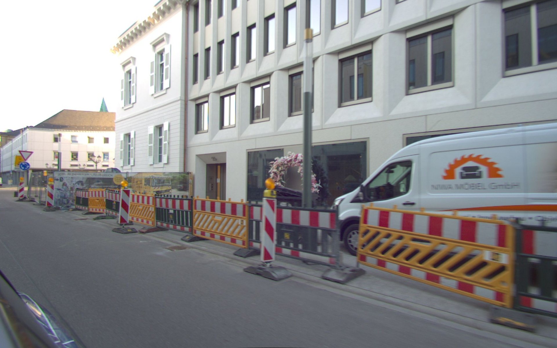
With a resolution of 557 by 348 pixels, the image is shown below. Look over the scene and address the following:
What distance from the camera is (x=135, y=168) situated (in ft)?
75.6

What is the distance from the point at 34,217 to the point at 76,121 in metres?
66.2

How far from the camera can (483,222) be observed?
347cm

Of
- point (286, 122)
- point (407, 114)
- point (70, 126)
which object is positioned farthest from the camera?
point (70, 126)

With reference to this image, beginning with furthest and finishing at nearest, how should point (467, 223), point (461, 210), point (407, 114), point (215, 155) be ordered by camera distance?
point (215, 155) → point (407, 114) → point (461, 210) → point (467, 223)

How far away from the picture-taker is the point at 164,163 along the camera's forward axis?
1952 centimetres

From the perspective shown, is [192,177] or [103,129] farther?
[103,129]

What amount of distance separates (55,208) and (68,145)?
5822 cm

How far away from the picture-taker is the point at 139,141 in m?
22.7

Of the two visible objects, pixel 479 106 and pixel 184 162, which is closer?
pixel 479 106

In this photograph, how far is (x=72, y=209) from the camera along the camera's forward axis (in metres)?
15.5

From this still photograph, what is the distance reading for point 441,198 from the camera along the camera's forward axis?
5039mm

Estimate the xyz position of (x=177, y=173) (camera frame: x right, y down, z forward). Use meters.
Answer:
(-5.92, 0.05, 17.78)

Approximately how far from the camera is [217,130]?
1685cm

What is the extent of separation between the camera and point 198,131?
18607 mm

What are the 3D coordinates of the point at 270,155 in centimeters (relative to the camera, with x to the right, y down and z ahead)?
(-48, -227, 3836)

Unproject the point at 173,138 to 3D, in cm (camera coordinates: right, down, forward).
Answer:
(-664, -224, 1904)

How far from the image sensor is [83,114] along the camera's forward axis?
6891cm

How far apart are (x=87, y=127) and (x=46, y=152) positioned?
30.3 ft

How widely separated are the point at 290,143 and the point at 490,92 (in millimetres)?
7189

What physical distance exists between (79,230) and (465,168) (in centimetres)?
1023

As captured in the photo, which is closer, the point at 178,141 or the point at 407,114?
the point at 407,114

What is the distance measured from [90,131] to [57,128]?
6.49 m
